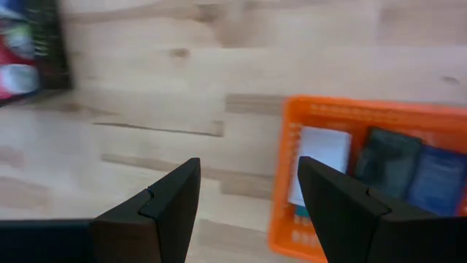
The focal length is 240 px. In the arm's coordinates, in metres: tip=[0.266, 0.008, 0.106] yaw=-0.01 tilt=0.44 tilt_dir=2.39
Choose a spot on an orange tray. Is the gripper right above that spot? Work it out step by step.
Orange tray: pixel (432, 123)
Where the gripper would land: (277, 151)
Gap right in the picture ≈ 0.105 m
Gap up in the picture ≈ 0.021 m
Picture right, in the arm's axes = (cos(yaw), sin(yaw)) = (cos(-0.01), sin(-0.01)) = (1.000, -0.010)
Picture up, in the arm's axes = (-sin(yaw), cos(yaw)) = (0.010, 1.000)
Move = gap right * picture right + gap up * picture up = 0.105 * (1.000, -0.010) + 0.021 * (0.010, 1.000) = (0.105, 0.020) m
Target = tip + move = (0.266, 0.008) + (0.105, 0.020) = (0.371, 0.028) m
Distance to move = sqrt(0.105^2 + 0.020^2) = 0.107 m
Lined up (within 0.02 m)? 0.107 >= 0.02, so no
